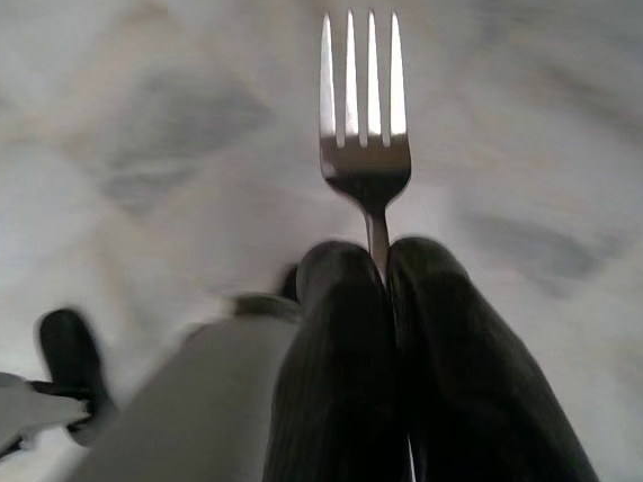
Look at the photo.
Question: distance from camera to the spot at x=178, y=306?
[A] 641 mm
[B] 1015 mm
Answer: [A]

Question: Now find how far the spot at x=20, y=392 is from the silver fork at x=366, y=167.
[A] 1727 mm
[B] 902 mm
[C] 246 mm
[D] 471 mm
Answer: [D]

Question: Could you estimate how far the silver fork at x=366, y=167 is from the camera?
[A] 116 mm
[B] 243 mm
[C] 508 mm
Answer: [A]

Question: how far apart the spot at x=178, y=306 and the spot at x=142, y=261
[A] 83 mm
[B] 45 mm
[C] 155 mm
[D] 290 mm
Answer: [A]

